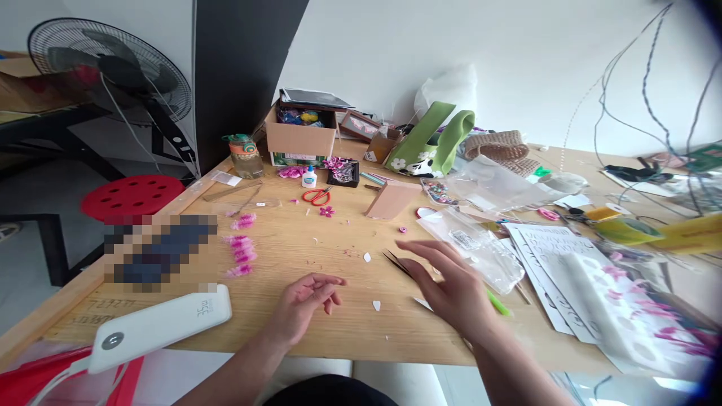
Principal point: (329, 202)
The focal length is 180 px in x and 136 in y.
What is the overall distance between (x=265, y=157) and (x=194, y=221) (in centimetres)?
36.5

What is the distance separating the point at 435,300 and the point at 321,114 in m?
0.703

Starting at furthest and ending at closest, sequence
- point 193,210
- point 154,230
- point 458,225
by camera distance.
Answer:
1. point 458,225
2. point 193,210
3. point 154,230

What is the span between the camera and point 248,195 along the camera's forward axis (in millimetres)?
485

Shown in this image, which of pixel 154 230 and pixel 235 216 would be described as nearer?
pixel 154 230

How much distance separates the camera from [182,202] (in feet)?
1.405

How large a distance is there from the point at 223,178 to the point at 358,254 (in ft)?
1.489

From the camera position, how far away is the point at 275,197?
48.8 cm

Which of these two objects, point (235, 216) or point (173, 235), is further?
point (235, 216)

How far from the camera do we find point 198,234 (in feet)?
1.277

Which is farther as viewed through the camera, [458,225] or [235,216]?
[458,225]

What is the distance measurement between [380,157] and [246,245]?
0.590 meters

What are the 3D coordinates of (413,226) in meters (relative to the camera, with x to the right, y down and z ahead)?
(0.223, 0.085, 0.471)

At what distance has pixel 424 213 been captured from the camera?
1.663 feet

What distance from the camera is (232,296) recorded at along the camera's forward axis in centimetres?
30.1

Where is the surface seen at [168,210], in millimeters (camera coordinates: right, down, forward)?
(-367, 25, 403)

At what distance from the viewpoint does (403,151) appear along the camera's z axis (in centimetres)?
55.3

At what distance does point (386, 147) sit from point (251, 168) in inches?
18.75

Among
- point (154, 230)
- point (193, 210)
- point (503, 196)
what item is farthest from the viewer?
point (503, 196)

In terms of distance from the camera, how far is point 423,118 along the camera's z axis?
458mm

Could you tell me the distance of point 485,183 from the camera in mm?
622

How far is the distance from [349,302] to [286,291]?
0.419 ft

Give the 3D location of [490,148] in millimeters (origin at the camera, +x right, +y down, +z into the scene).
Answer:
(662, -296, 728)
